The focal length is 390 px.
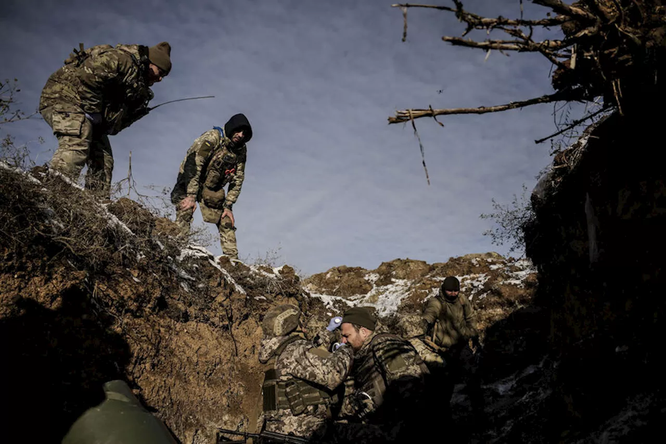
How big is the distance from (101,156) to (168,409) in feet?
11.5

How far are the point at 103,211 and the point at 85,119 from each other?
1.22 m

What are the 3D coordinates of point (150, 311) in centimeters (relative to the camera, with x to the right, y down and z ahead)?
(-201, 98, 426)

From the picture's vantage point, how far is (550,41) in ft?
8.14

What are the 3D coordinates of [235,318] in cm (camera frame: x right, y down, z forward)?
(-136, 135, 544)

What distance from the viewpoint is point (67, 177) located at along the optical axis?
4262 millimetres

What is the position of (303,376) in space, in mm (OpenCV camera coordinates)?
(-289, 1486, 3744)

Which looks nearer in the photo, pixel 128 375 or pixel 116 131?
pixel 128 375

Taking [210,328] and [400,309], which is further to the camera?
[400,309]

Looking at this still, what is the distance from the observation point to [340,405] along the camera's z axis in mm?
4023

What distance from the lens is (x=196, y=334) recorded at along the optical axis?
4660 mm

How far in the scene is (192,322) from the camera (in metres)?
4.71

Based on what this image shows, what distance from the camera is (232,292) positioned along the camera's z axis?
565 centimetres

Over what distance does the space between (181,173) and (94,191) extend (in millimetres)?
2057

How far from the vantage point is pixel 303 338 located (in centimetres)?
419

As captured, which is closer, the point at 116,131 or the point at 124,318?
the point at 124,318

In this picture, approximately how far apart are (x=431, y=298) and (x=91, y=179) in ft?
16.8

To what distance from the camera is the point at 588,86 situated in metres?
2.87

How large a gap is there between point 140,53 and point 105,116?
3.02 ft

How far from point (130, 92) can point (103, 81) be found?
39 cm

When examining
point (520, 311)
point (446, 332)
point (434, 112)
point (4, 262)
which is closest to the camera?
point (434, 112)

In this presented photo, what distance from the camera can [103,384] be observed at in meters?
1.88

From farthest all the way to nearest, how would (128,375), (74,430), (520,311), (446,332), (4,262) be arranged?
(520,311)
(446,332)
(128,375)
(4,262)
(74,430)
